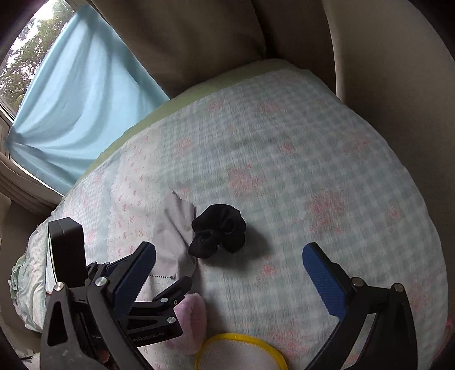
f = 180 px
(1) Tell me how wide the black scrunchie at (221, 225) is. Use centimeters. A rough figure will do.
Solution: roughly 6 centimeters
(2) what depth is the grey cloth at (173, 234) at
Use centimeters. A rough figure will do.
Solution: roughly 25 centimeters
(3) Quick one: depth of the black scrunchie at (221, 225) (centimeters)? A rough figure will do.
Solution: roughly 18 centimeters
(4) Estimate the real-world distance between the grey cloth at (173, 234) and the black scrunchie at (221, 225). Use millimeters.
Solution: roughly 111 millimeters
